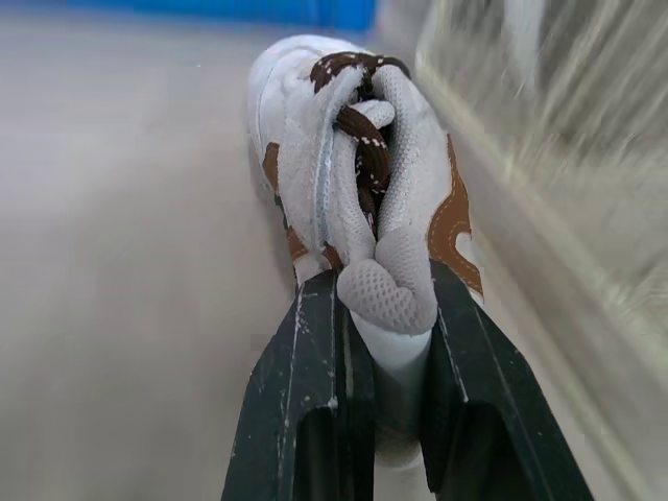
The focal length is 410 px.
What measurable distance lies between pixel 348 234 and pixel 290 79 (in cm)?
6.8

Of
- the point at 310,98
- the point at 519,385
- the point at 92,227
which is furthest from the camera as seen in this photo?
the point at 92,227

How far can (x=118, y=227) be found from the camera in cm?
12.7

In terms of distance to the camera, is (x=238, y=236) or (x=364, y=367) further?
(x=238, y=236)

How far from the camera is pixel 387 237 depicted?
0.240ft

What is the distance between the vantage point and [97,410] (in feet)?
0.304

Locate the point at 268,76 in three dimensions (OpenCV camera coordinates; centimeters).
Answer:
(-2.5, -6.1, 14.3)

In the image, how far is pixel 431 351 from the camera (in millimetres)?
62

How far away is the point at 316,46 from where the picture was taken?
0.474 ft

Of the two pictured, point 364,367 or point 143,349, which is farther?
point 143,349

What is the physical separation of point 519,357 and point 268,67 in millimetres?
129

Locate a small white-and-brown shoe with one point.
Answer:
(361, 176)

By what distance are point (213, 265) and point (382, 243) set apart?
0.227 feet

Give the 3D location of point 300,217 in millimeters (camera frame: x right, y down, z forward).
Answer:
(-8, -7, 87)

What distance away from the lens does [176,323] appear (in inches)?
4.34

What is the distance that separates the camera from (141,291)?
115mm

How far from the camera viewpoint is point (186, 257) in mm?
124

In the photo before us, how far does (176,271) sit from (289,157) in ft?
0.177
